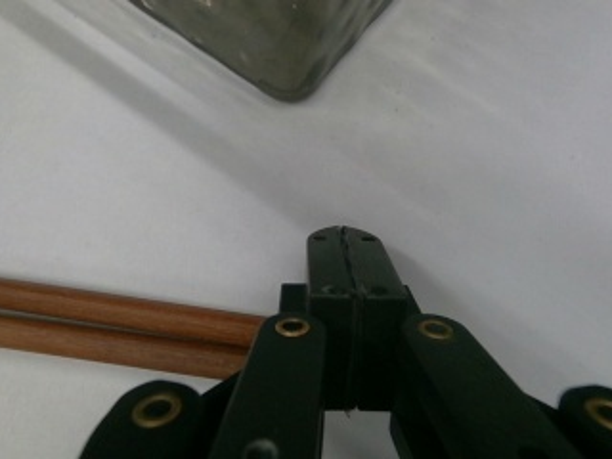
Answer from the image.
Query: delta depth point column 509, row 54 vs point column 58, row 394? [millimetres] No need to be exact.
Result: 50 mm
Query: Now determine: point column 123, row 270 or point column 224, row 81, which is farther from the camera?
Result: point column 224, row 81
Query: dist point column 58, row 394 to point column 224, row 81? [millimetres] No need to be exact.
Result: 99 mm
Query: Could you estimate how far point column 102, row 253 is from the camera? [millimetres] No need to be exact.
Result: 110 mm
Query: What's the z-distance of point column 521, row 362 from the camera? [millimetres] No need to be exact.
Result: 113 mm
